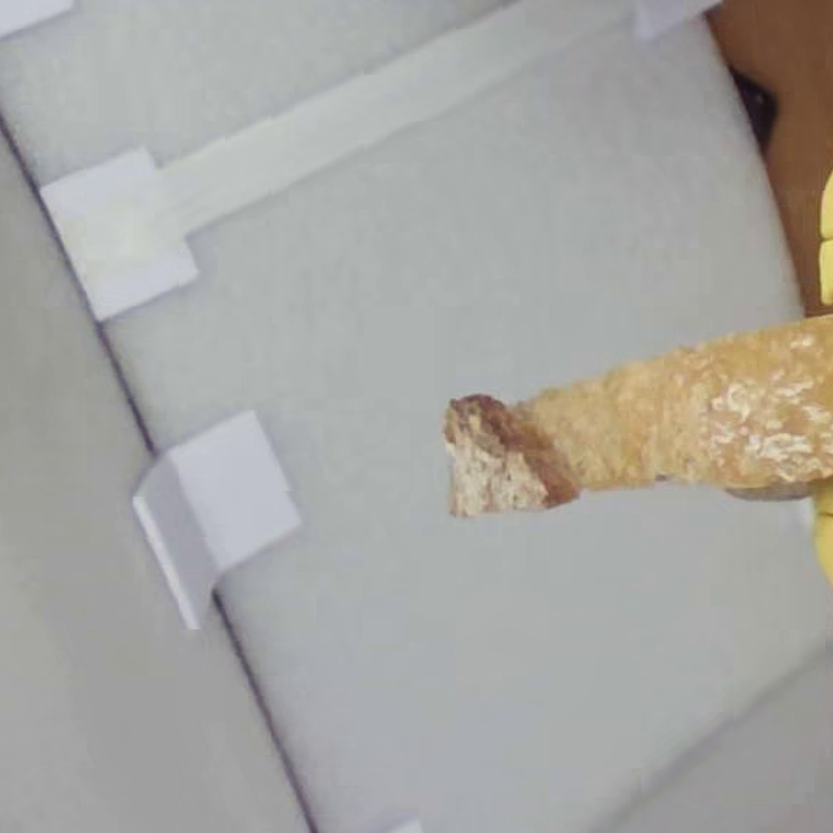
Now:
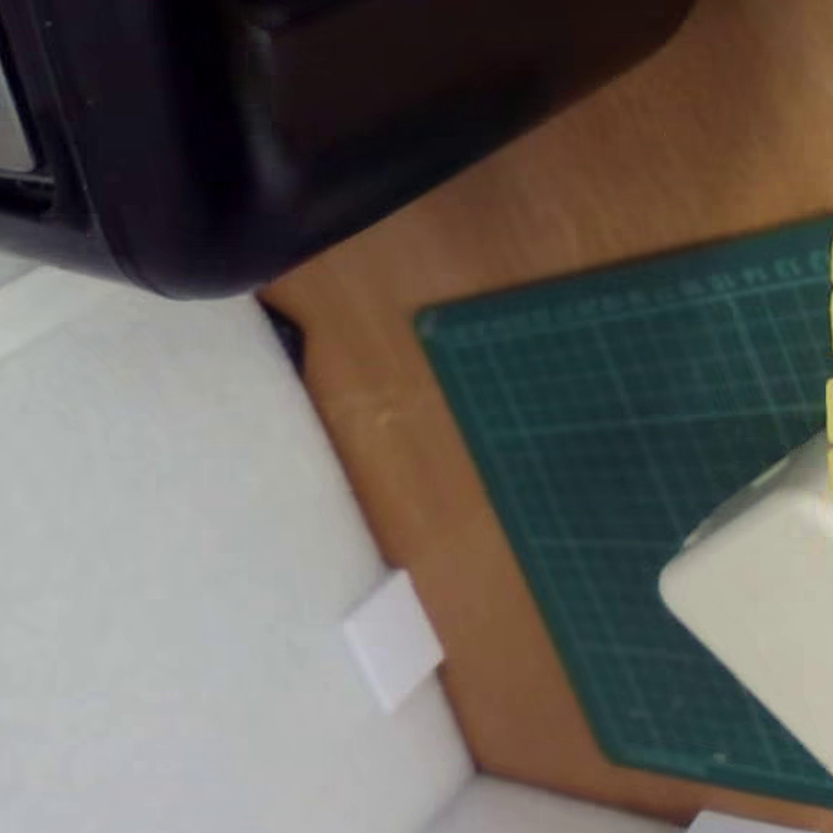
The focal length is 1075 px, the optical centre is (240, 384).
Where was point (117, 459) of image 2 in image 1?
[569, 207]
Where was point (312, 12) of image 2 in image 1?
out of view
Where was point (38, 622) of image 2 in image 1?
[486, 356]
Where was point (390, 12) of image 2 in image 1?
out of view
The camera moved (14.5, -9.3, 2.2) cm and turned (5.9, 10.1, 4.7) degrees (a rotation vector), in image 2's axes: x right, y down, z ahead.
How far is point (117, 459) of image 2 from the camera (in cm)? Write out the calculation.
Same point in image 1: (569, 207)
Lens distortion: small
With the camera's turn undone = (569, 207) rotated by (-5.9, -10.1, -4.7) degrees = (358, 306)
Parallax in x = 358 - 117 = 241 px
Pixels from centre = 358 - 240 = 118 px
Depth = (focal length * move right - pixels from centre * move ahead) / parallax = (1075 * 14.5 - 118 * 2.2) / 241 = (15587.5 - 259.6) / 241 = 15327.9 / 241 = 63.6 cm
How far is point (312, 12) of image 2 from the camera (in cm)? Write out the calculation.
Same point in image 1: out of view, so can't triangulate
Depth: about 26.1 cm
